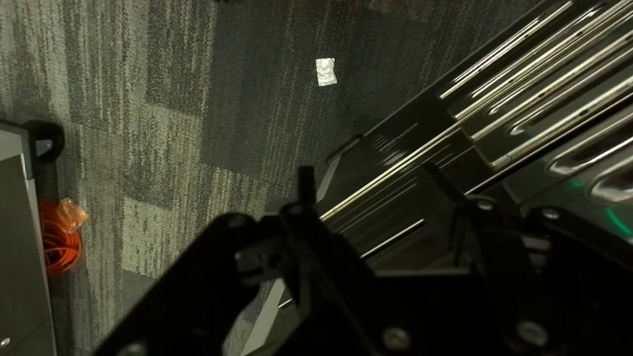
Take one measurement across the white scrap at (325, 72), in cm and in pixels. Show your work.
True size ≈ 6.5 cm
Edge pixels: (324, 58), (327, 85)
Apparent size = sqrt((327 - 324)^2 + (85 - 58)^2) = 27 px
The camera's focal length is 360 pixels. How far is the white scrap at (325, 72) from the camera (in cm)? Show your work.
Depth = focal length * true size / apparent size = 360 * 6.5 / 27 = 86.7 cm
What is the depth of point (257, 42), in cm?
91.1
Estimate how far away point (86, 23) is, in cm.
100.3
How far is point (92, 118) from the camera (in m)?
1.097
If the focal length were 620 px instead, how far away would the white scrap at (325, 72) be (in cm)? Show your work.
Depth = focal length * true size / apparent size = 620 * 6.5 / 27 = 149.3 cm
